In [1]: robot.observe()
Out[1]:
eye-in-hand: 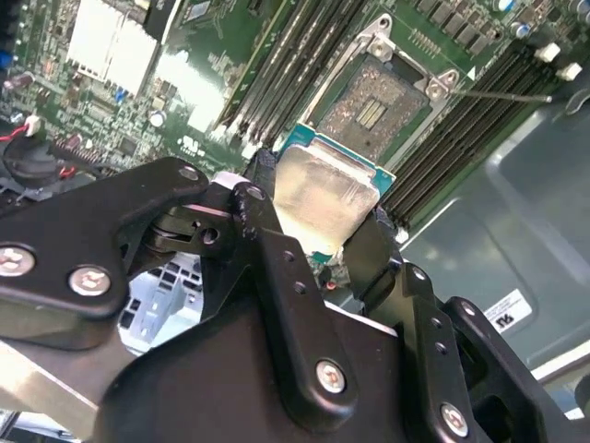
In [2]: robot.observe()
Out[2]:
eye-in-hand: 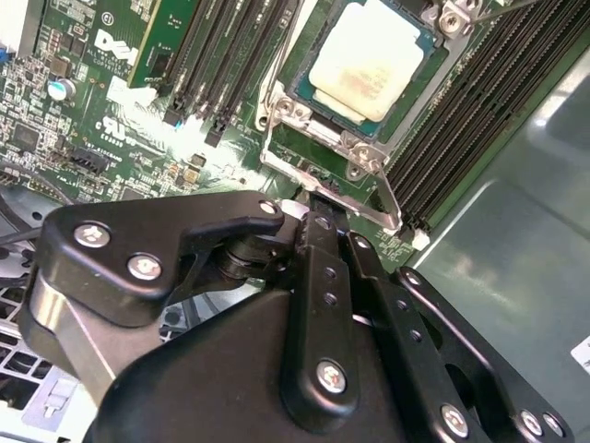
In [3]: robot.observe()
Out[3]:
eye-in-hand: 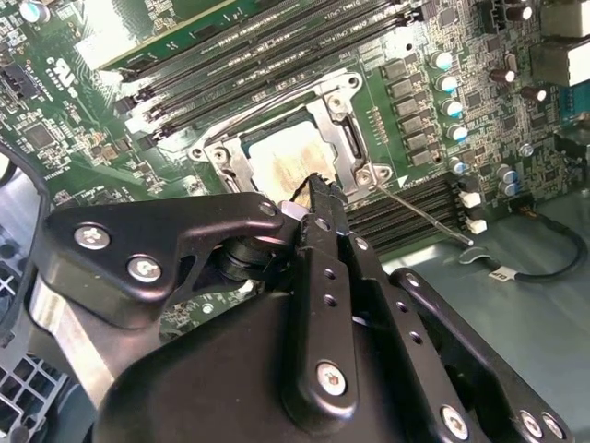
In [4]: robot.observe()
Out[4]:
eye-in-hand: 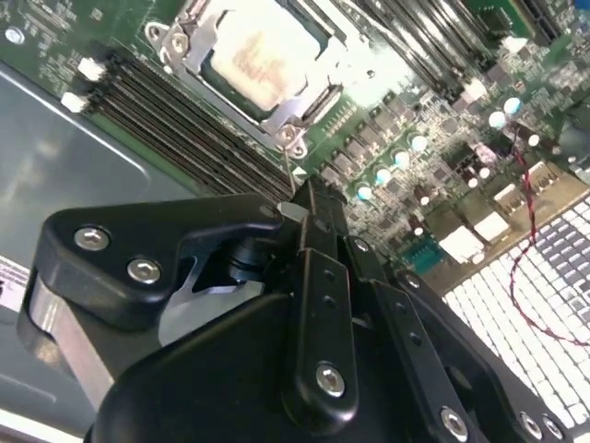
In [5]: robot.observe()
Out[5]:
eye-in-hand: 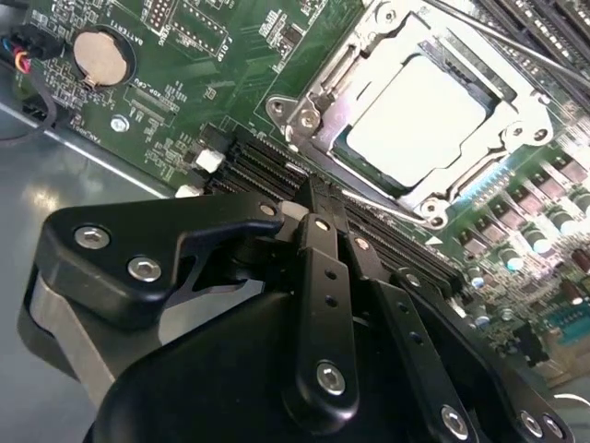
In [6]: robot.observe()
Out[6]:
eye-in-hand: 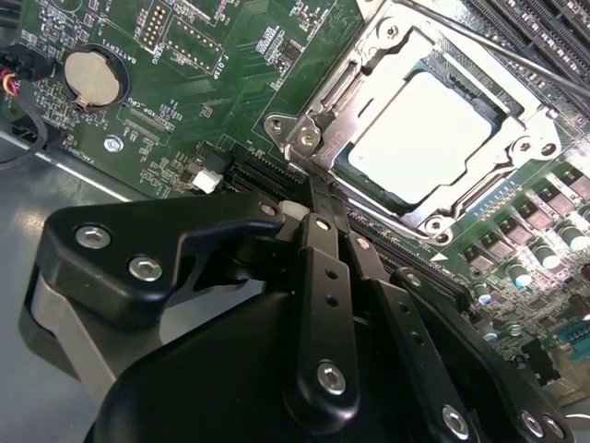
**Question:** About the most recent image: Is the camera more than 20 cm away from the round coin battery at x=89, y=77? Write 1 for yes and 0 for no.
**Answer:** 0

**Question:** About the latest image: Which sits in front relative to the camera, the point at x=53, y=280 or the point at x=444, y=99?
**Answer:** It's the point at x=53, y=280.

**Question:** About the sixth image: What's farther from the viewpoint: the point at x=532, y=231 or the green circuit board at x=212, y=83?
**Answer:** Probably the point at x=532, y=231.

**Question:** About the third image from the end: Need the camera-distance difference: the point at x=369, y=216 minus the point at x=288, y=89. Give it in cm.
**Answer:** The point at x=369, y=216 is 5 cm farther back.

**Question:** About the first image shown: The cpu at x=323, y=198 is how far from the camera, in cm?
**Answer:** About 14 cm.

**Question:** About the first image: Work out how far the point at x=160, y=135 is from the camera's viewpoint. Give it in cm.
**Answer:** Close to 26 cm.

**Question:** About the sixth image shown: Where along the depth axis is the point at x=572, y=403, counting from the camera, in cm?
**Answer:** Depth: 19 cm.

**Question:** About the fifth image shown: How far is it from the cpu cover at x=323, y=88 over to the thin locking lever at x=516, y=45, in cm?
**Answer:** About 7 cm.

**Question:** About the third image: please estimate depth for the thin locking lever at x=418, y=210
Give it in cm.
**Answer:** 23 cm or so.

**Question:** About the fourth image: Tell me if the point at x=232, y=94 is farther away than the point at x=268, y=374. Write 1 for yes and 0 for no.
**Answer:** 1

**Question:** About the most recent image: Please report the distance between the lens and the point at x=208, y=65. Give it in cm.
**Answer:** About 13 cm from the camera.

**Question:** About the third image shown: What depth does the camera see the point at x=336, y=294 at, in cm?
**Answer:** That's 9 cm.

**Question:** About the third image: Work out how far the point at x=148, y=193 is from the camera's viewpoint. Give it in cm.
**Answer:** Roughly 22 cm.

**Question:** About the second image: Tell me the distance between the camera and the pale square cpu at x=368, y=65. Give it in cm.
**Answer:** I'd estimate 17 cm.

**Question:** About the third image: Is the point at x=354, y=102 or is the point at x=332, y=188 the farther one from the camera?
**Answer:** That's the point at x=354, y=102.

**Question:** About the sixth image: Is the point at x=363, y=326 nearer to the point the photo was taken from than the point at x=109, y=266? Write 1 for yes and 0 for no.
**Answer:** 0

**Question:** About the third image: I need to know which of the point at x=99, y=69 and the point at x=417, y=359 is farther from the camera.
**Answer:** The point at x=99, y=69 is the farther one.

